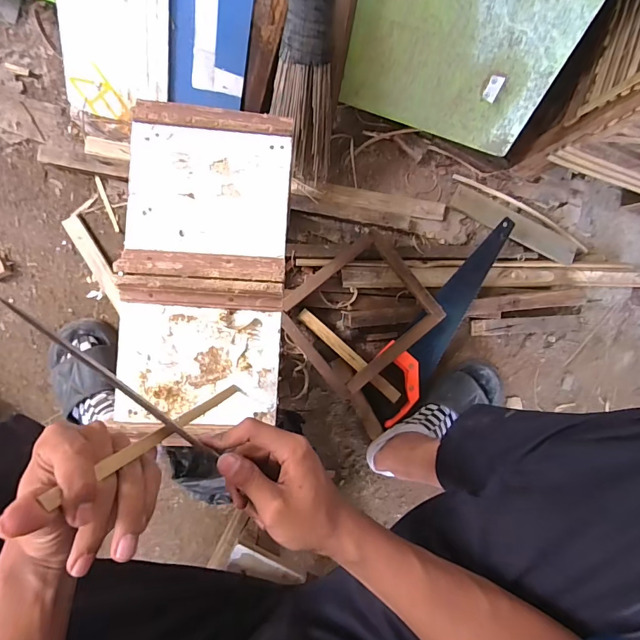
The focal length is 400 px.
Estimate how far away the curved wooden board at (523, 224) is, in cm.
78.0
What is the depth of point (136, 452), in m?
0.330
